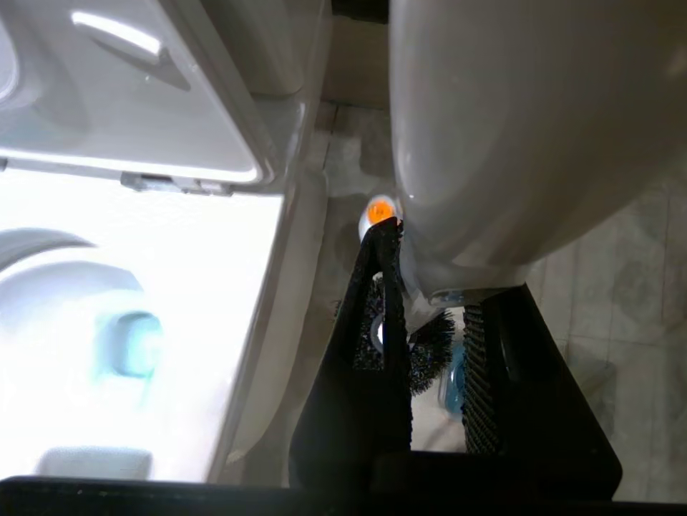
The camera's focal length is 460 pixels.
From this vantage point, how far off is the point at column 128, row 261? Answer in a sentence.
The point at column 128, row 261 appears at a camera distance of 16.4 in.
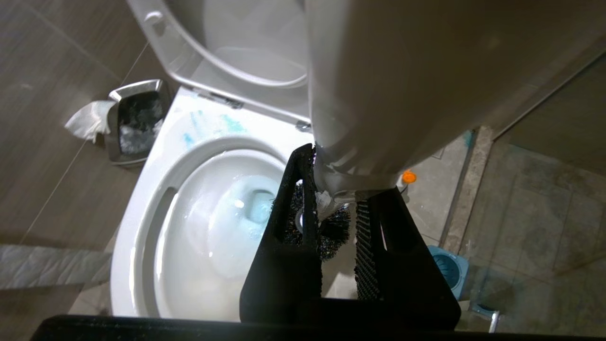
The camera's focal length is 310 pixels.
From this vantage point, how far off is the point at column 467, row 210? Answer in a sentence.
The point at column 467, row 210 appears at a camera distance of 33.0 in.
